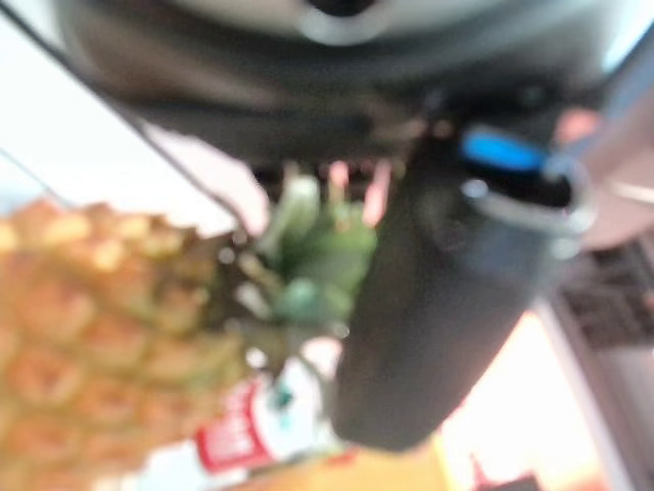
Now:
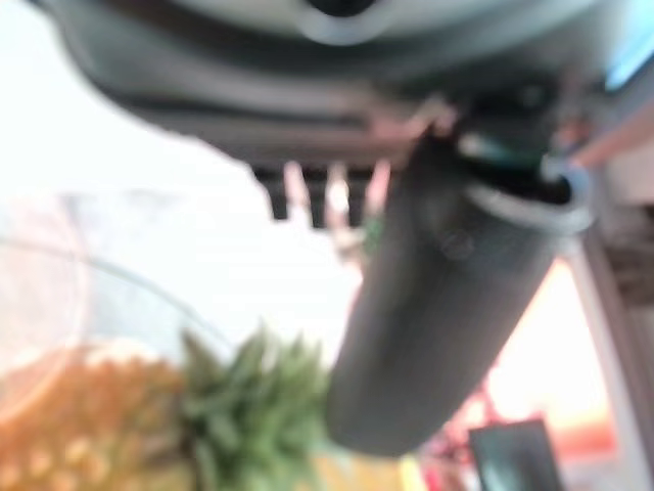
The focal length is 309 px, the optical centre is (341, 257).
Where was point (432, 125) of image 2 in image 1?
on the gripper
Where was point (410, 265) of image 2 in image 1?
on the gripper
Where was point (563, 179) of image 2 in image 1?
on the gripper
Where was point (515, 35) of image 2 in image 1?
on the gripper
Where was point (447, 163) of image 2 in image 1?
on the gripper
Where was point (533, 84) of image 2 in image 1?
on the gripper
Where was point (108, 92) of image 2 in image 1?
on the gripper
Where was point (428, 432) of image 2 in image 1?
on the gripper
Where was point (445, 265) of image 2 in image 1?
on the gripper
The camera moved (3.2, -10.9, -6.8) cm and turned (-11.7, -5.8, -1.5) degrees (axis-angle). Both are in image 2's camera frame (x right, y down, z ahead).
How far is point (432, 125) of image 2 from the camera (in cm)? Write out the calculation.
Same point in image 1: it moves with the camera, so can't triangulate
Depth ≈ 5.9 cm
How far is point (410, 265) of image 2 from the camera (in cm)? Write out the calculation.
Same point in image 1: it moves with the camera, so can't triangulate
Depth ≈ 6.0 cm
